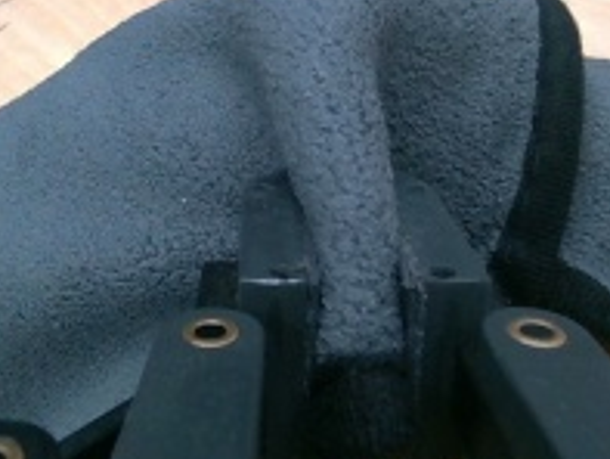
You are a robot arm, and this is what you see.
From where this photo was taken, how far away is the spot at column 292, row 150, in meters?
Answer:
0.095 meters
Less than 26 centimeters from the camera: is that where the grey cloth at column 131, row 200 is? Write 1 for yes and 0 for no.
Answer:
1
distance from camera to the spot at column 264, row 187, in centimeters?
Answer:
10.4 centimeters
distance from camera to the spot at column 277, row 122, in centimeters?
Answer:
9.9 centimeters
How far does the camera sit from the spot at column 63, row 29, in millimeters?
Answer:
318 millimeters
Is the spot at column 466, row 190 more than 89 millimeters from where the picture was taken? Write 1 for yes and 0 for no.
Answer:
1
